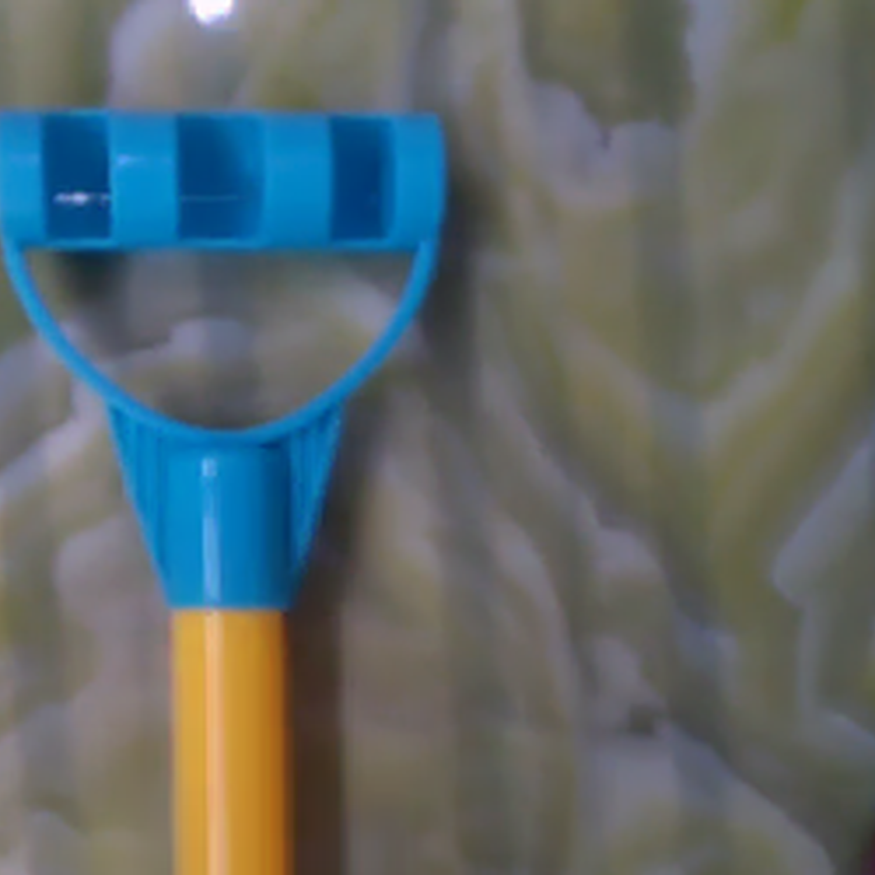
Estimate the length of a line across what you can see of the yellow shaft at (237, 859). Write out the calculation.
Physical size ≈ 1.9 cm
Edges: (176, 861), (288, 858)
Size in the image = √((288 - 176)² + (861 - 858)²) = 112 px
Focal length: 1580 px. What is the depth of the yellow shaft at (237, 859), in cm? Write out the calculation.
Distance = focal length × physical size / size in the image = 1580 × 1.9 / 112 = 26.8 cm
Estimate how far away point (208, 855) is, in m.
0.269
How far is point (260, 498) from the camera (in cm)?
26.8
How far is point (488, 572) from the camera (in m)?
0.289
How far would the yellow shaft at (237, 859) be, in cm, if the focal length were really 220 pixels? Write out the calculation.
Distance = focal length × physical size / size in the image = 220 × 1.9 / 112 = 3.7 cm
